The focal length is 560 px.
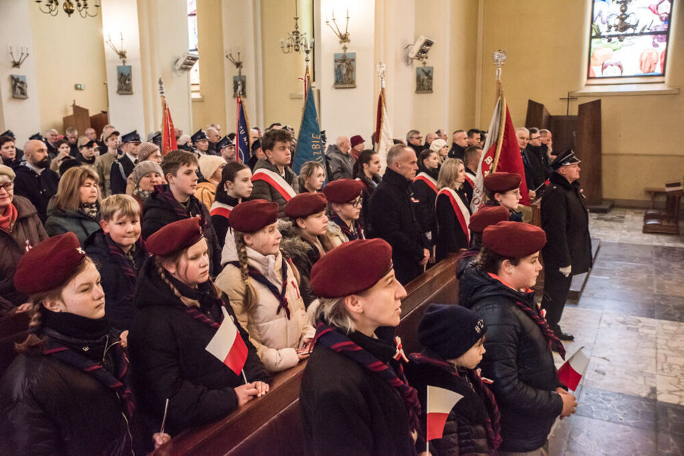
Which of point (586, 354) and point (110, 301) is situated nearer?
point (110, 301)

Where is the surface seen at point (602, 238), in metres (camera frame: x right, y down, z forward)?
(4.83, 0.19, 10.41)

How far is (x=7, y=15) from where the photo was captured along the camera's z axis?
1106cm

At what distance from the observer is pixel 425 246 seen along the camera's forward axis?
17.7 ft

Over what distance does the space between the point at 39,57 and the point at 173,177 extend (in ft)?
44.0

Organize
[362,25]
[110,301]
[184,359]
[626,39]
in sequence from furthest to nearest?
1. [626,39]
2. [362,25]
3. [110,301]
4. [184,359]

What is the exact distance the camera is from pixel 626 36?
47.0ft

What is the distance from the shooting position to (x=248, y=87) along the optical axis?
667 inches

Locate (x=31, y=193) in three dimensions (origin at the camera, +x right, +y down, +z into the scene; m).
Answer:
(-3.70, -0.41, 6.68)

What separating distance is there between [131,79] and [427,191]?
8319 mm

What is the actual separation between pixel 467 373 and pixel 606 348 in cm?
372

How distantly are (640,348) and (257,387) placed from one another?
442 centimetres

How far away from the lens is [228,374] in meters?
2.32

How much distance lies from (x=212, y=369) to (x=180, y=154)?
229 centimetres

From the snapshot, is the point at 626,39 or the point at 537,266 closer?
the point at 537,266

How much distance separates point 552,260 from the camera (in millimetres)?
5234

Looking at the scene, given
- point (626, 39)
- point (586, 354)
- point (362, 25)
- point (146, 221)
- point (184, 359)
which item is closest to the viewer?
point (184, 359)

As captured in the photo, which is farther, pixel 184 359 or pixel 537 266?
pixel 537 266

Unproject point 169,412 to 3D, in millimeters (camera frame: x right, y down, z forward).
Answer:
(-645, 691, 2100)

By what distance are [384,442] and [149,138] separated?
32.0 feet

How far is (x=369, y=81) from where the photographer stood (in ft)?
39.2

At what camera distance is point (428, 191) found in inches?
238

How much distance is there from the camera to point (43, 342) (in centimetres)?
199
